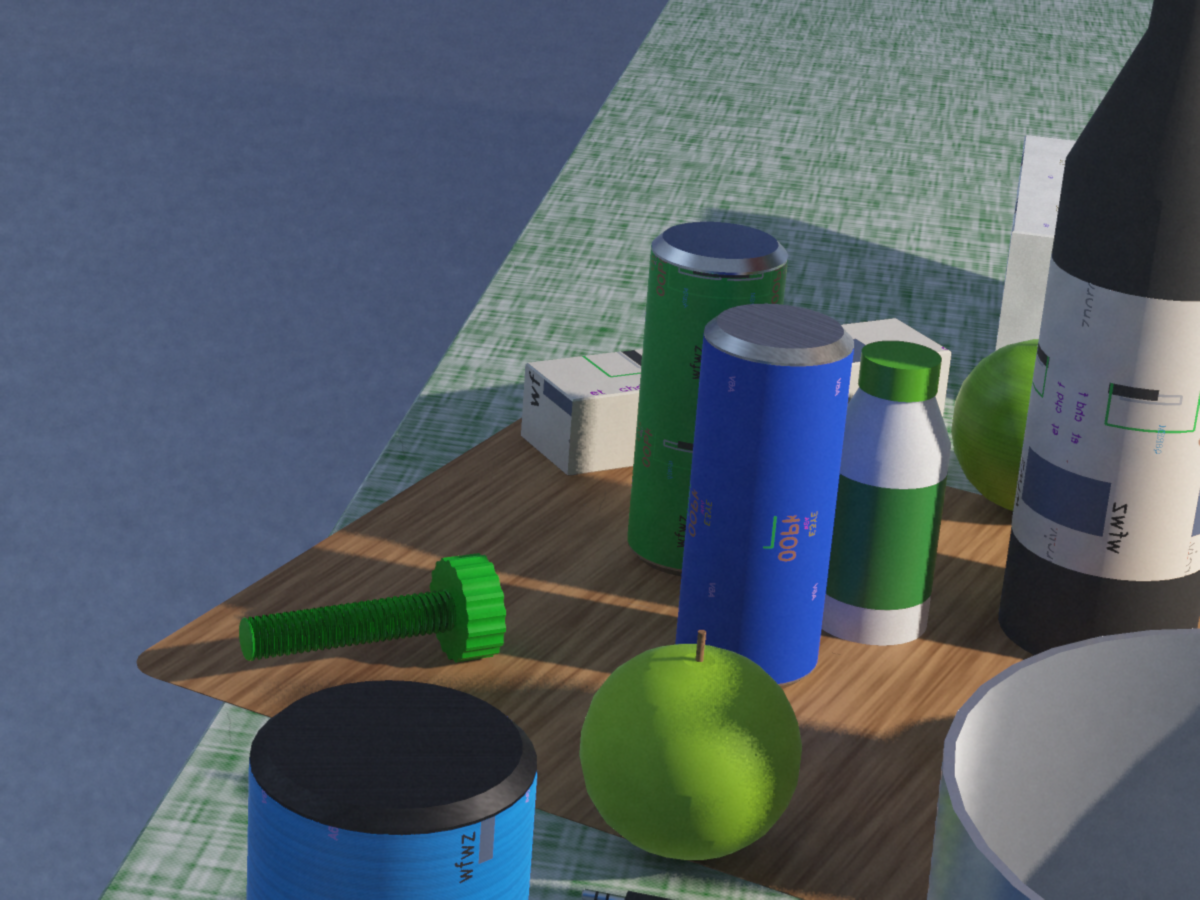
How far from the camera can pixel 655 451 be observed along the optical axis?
983mm

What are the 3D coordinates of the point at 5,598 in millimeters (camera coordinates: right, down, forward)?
(-560, 140, 2366)

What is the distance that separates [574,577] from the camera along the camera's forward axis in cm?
99.2

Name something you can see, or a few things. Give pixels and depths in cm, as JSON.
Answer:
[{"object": "bottle", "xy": [888, 498], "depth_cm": 93.2}]

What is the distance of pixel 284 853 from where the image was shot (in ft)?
2.057

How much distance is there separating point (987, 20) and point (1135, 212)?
3.635 feet

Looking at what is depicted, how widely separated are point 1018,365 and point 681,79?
2.348ft

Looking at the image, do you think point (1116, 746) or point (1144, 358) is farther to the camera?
point (1144, 358)

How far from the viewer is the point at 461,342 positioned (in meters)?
1.225

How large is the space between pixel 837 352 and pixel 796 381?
0.062 ft

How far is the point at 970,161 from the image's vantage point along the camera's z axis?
1.584 meters

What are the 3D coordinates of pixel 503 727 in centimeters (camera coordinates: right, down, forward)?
(-2.5, 7.3, 65.7)

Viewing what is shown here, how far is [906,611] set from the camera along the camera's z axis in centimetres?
95.4

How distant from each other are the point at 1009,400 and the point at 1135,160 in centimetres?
18.3

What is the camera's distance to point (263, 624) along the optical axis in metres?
0.882

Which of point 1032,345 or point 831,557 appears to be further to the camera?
point 1032,345

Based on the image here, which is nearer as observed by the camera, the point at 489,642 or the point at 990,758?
the point at 990,758

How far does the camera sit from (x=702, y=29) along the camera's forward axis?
6.104 ft
